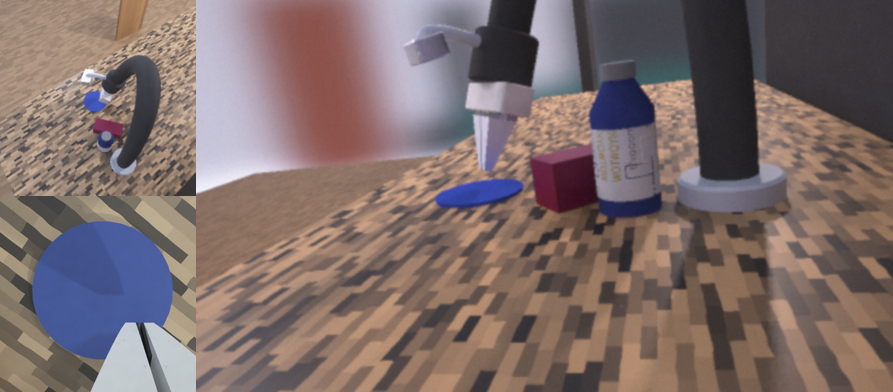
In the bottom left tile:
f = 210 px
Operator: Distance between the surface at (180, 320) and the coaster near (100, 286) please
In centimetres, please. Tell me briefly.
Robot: I get 6.5 cm.
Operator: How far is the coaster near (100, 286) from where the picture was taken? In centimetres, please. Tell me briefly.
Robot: Maybe 14.5 cm.
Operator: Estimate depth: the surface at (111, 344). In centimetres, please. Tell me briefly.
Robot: Close to 15.2 cm.
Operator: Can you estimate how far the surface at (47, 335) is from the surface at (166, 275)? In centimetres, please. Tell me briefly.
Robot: Somewhere around 9.8 cm.
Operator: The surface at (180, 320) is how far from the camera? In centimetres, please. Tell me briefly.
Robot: Looks like 15.1 cm.
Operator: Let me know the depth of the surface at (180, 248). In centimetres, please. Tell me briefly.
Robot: That's 14.2 cm.
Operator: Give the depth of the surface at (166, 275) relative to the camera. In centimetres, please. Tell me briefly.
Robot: 14.2 cm.
